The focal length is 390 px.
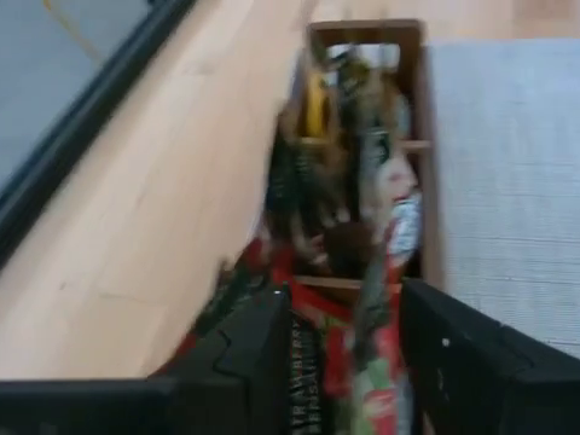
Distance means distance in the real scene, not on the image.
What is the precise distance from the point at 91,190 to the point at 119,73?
0.110m

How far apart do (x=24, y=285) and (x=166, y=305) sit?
88mm

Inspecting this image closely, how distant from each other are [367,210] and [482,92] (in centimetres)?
18.2

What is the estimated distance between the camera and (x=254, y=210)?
23.5 centimetres

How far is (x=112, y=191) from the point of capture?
26.0cm

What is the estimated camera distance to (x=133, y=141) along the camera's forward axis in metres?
0.285

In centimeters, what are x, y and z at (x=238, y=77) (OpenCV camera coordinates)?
(-4.1, -11.1, 31.3)

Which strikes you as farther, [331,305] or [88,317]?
[88,317]

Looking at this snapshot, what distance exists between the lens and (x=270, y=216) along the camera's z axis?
142mm

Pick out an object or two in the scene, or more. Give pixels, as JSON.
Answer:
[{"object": "upright red packets", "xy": [337, 361]}]

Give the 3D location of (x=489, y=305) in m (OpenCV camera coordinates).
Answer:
(0.096, 0.042, 0.183)

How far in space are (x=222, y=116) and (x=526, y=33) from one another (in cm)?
24.6

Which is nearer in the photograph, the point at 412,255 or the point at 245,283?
the point at 245,283

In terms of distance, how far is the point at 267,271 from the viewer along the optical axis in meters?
0.136

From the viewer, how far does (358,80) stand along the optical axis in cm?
16.4

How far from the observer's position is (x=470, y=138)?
0.245 m

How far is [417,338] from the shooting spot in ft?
0.300

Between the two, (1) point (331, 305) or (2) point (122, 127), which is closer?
(1) point (331, 305)
